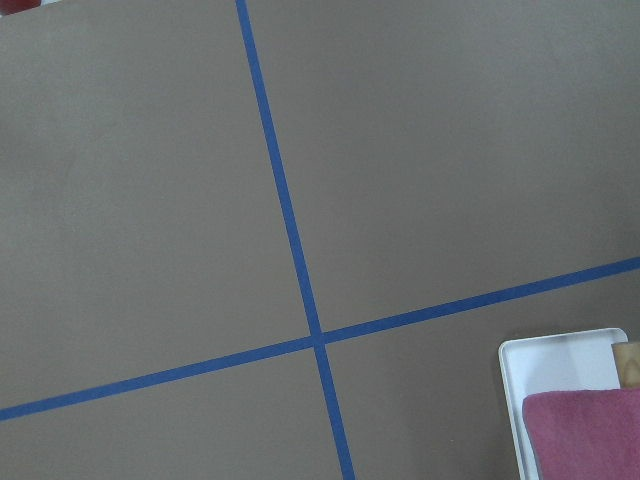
Distance from camera to the magenta cloth seen at (x=591, y=435): does it exceed 600 mm?
Nope
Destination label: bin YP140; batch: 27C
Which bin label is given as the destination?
Bin YP140
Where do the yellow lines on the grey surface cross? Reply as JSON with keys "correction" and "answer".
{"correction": "the lines are blue, not yellow", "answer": "below the middle of the picture"}
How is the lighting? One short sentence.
The lighting is dim but fairly even.
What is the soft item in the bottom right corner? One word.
Cloth
